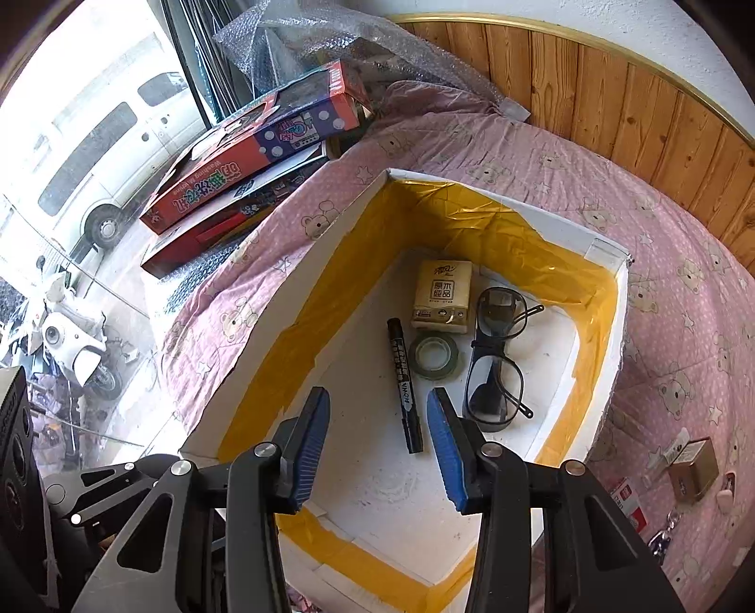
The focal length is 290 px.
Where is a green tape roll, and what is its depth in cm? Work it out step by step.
Position in the image: (433, 352)
Endpoints: (407, 356), (458, 356)
Apparent span = 458 - 407 = 51 px
Actual span: about 4.8 cm
Distance from the camera = focal length * actual span / apparent span = 290 * 4.8 / 51 = 27.3 cm
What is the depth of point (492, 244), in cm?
25.0
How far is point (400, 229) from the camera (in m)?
0.300
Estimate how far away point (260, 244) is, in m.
0.379
